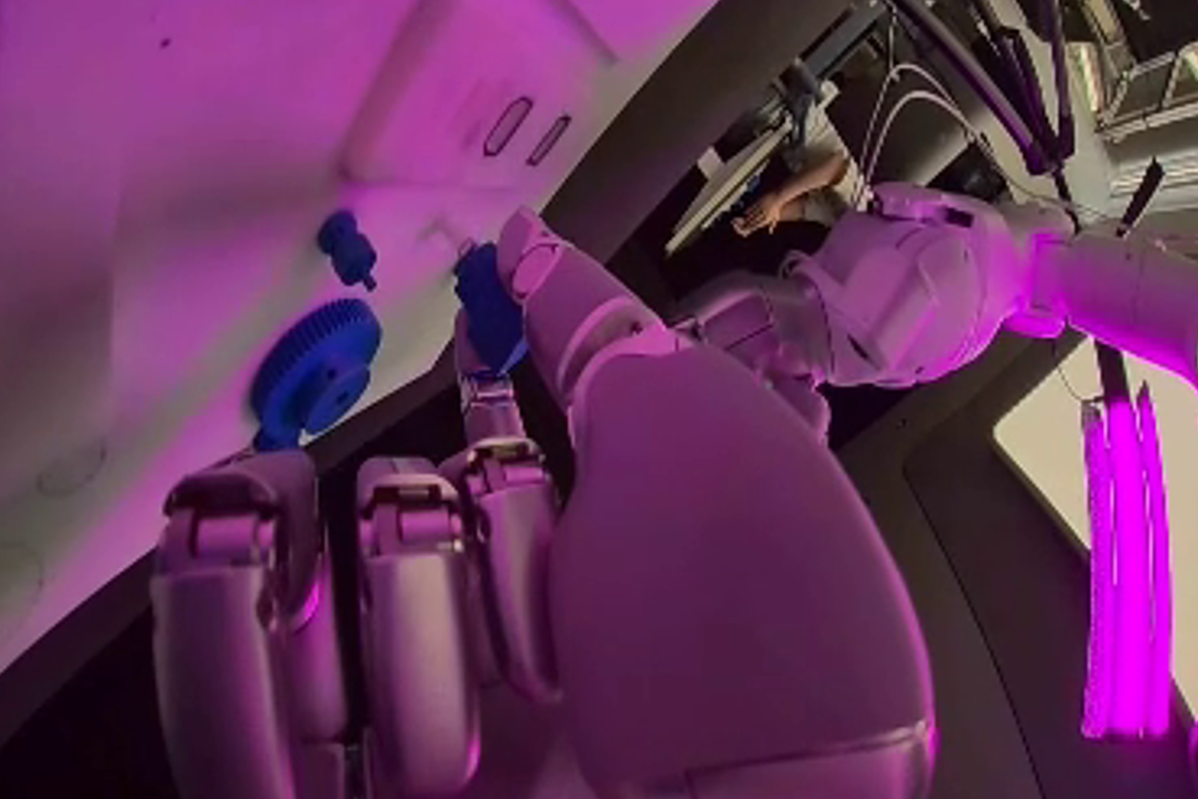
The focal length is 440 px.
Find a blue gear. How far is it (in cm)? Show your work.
Location: (319, 368)
Edges: (257, 432), (374, 315)
Size in the image = √((374 - 257)² + (432 - 315)²) = 165 px
Actual size ≈ 6.4 cm
Depth = focal length × actual size / size in the image = 440 × 6.4 / 165 = 17.1 cm
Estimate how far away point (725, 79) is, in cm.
34.4
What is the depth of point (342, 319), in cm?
15.5
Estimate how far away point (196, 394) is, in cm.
11.8
